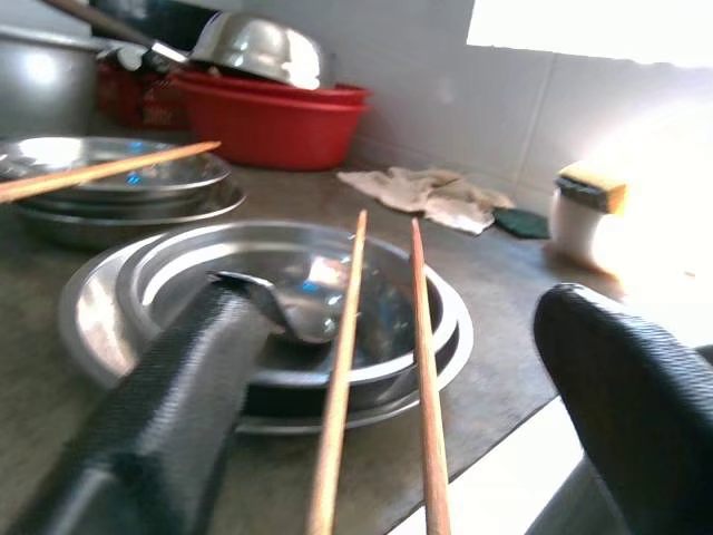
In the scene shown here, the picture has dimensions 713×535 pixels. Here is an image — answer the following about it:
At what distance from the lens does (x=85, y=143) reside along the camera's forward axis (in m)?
0.366

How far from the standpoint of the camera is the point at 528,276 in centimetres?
38.8

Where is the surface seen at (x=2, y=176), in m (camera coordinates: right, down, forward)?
(-0.232, -0.054, 0.294)

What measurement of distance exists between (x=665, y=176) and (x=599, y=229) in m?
0.134

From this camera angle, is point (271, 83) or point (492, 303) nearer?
point (492, 303)

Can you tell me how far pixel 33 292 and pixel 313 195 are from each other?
0.317 meters

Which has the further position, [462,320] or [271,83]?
[271,83]

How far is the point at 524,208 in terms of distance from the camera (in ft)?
1.940

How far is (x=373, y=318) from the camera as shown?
0.231m

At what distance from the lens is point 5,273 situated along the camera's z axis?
0.842 feet

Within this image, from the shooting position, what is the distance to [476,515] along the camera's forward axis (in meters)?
0.159

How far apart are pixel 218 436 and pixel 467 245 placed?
39.9 cm

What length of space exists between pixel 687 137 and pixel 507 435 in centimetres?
40.6

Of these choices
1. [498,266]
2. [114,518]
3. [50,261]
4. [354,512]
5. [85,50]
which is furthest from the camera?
[85,50]

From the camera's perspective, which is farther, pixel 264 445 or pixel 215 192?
pixel 215 192

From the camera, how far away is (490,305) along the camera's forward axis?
32.3 centimetres

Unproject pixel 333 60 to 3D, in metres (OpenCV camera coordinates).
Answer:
(-0.036, -0.279, 0.635)

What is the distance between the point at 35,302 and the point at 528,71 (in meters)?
0.567

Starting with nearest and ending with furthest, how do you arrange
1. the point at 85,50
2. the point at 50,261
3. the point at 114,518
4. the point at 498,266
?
1. the point at 114,518
2. the point at 50,261
3. the point at 498,266
4. the point at 85,50

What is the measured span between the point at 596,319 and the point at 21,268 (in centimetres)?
30.5

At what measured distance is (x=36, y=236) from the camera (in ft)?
0.993

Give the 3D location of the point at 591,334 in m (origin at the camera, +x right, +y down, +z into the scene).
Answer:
(0.041, 0.013, 0.080)

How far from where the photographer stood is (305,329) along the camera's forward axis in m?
0.224
